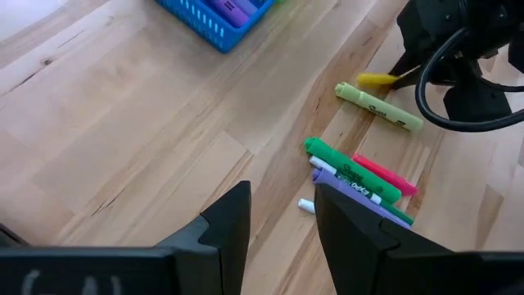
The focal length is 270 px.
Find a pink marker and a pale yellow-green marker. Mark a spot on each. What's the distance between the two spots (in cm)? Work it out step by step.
Pink marker: at (399, 183), depth ≈ 30.6 cm
Pale yellow-green marker: at (348, 93), depth ≈ 31.8 cm
Gap across the image ≈ 12.0 cm
Depth gap = 31.8 - 30.6 = 1.2 cm
Straight-line distance = √(gap across the image² + depth gap²) = √(12.0² + 1.2²) = 12.1 cm
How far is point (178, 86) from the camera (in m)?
0.272
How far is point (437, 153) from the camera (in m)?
0.349
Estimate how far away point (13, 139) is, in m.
0.218
